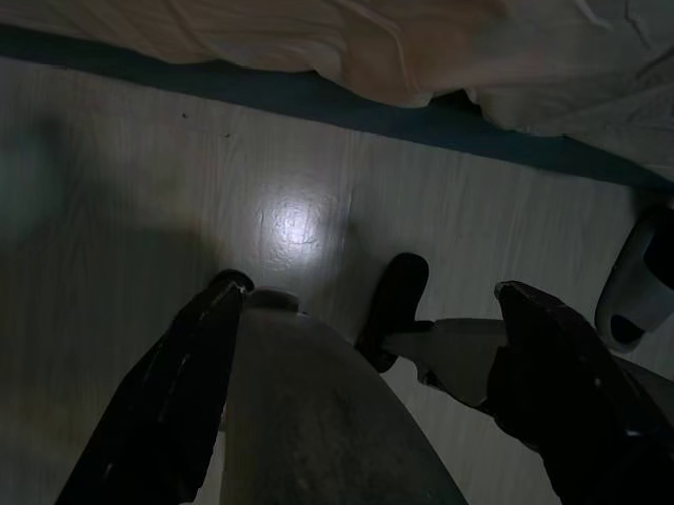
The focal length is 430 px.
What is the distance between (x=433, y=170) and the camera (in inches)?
25.76

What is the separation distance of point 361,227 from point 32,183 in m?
0.433

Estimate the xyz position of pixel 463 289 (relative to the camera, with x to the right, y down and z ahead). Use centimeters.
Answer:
(19.6, 6.1, 68.4)

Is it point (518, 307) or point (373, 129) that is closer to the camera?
point (518, 307)

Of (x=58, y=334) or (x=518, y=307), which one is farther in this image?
(x=58, y=334)

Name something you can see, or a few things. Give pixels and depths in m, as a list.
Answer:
- floor (159, 158): 0.566 m

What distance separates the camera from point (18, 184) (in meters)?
0.531

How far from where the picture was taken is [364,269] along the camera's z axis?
63.9cm

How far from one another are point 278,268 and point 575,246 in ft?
1.656

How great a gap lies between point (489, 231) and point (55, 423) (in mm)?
693

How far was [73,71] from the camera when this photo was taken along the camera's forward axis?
52.1 centimetres

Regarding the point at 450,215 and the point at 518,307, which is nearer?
the point at 518,307

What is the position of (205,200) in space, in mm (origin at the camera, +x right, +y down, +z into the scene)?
(-184, -70, 584)

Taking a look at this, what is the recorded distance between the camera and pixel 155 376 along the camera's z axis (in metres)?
0.073

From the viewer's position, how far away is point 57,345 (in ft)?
1.874

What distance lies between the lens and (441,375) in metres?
0.428

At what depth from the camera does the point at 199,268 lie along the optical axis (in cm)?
59.1

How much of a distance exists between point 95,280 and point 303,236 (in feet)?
0.933
